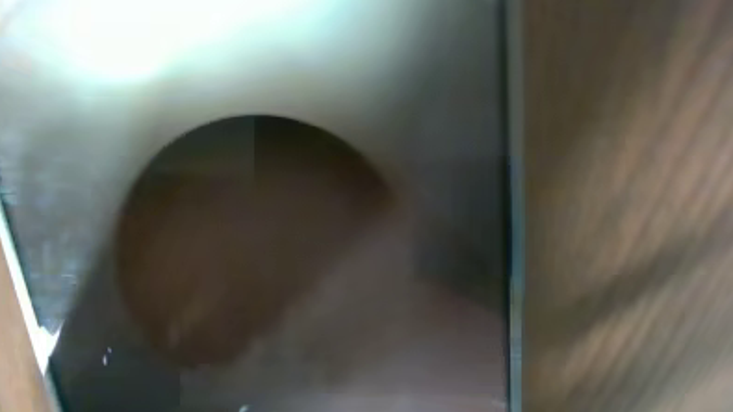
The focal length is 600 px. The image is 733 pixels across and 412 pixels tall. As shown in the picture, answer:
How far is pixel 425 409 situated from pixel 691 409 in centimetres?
35.0

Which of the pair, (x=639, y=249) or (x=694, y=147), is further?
(x=639, y=249)

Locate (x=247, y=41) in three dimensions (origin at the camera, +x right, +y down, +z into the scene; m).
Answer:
(-0.015, -0.020, 0.076)

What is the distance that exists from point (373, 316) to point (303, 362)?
0.013 m

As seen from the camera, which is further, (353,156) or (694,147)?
(694,147)

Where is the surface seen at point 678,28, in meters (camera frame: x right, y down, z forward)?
(0.100, -0.057, 0.204)

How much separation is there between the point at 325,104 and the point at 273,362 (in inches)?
1.53

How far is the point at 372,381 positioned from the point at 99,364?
42mm

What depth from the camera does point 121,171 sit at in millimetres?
81

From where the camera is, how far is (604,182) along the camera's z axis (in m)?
0.240

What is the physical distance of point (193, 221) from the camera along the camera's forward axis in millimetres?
83

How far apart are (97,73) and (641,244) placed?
24.6 cm

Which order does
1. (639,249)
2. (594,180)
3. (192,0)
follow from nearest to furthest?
1. (192,0)
2. (594,180)
3. (639,249)

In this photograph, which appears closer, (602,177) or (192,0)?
(192,0)

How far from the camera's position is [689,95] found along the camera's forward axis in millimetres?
222

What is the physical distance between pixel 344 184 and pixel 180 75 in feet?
0.084

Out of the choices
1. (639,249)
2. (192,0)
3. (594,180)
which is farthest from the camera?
(639,249)

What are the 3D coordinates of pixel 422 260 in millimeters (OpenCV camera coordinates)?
(8, 8, 87)

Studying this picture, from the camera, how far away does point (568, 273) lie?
26.9 centimetres

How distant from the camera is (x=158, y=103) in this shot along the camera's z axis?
7.8cm

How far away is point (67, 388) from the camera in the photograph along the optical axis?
8.9 centimetres

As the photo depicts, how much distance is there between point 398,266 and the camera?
0.284ft

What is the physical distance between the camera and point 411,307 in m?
0.088
